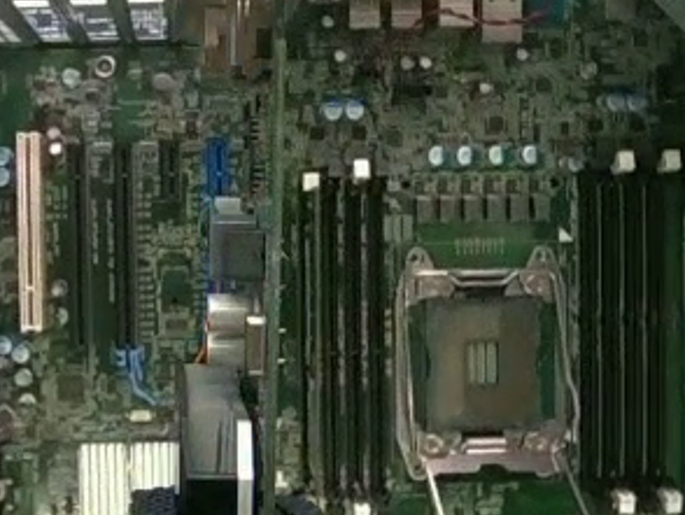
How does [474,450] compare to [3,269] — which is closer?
[3,269]

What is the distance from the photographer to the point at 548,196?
0.426 m

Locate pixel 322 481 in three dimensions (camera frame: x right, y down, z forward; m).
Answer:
(-0.010, 0.099, 0.412)

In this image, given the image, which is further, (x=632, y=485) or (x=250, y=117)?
(x=632, y=485)

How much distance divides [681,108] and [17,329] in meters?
0.308

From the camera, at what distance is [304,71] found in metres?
0.406

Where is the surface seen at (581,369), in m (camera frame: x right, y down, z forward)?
(0.103, 0.049, 0.431)

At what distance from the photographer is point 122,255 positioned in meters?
0.390

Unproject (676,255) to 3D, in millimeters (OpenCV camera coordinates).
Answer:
(146, -1, 438)

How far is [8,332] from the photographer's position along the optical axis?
38.3cm

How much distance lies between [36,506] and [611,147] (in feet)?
0.983

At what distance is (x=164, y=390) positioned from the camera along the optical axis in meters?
0.398

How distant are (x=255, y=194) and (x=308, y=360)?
7.6 centimetres

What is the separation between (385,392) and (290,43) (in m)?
0.160

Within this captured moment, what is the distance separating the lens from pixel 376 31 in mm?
407

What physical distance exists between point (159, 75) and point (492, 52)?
0.484 ft

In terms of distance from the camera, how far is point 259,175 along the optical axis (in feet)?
1.323

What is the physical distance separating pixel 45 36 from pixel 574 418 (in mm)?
282

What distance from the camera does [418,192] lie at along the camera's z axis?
1.366 feet

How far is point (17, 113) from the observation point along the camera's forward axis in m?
0.384

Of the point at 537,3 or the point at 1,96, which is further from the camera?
the point at 537,3
